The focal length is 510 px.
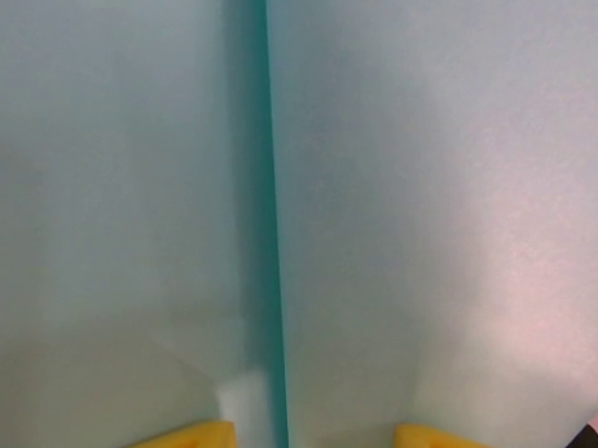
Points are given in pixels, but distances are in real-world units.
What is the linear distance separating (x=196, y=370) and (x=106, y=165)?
0.130ft

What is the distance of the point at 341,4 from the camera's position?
0.261 feet

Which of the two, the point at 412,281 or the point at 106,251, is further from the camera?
the point at 412,281

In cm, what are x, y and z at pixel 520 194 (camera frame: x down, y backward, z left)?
(-0.5, -8.9, -3.9)

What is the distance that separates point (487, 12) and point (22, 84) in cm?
6.7

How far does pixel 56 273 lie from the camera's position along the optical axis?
0.065 metres

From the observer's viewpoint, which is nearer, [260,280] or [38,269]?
[38,269]

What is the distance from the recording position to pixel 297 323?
93 millimetres

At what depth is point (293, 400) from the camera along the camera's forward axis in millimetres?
99

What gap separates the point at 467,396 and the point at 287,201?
51mm

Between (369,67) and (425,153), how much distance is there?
0.016 meters

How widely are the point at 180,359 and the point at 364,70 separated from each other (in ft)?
0.182

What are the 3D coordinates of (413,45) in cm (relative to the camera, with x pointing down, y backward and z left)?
(-2.8, -8.1, -1.8)

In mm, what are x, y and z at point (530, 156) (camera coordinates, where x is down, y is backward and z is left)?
(-12, -87, -40)

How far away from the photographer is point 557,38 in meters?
0.083

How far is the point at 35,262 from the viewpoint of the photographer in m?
0.062

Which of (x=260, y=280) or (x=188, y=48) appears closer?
(x=188, y=48)

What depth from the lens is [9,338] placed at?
62 mm

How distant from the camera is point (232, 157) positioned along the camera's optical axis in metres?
0.083

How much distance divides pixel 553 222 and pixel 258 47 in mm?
60

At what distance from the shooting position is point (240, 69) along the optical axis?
0.261 feet
